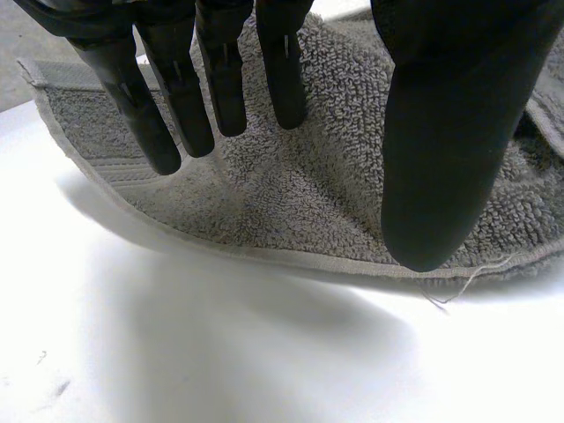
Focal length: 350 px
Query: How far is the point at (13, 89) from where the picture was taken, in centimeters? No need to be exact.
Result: 56 centimeters
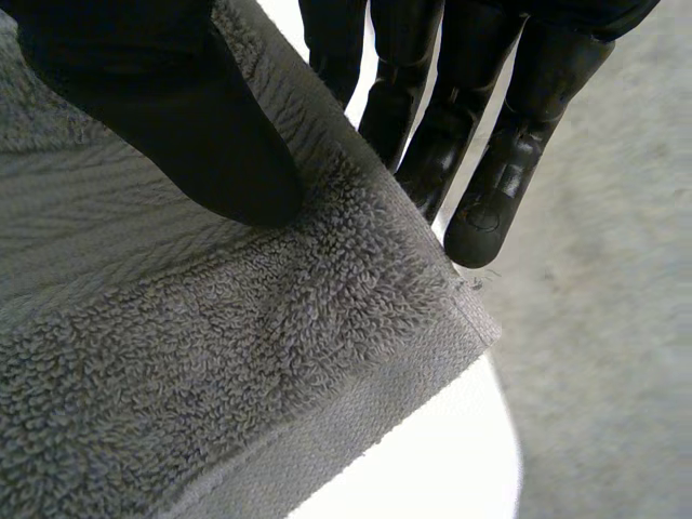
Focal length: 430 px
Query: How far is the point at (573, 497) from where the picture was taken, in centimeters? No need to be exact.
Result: 58 centimeters
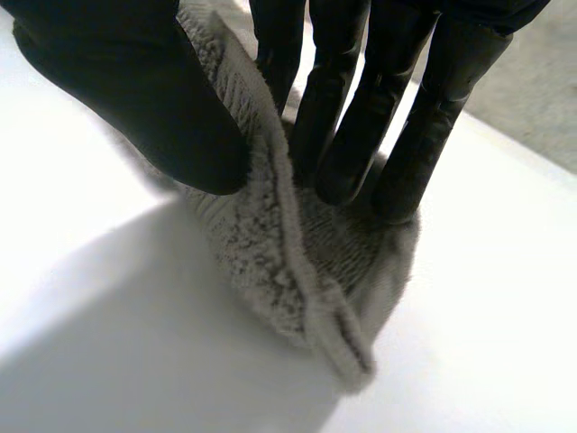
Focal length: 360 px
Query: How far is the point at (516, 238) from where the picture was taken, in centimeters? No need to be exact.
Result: 41 centimeters
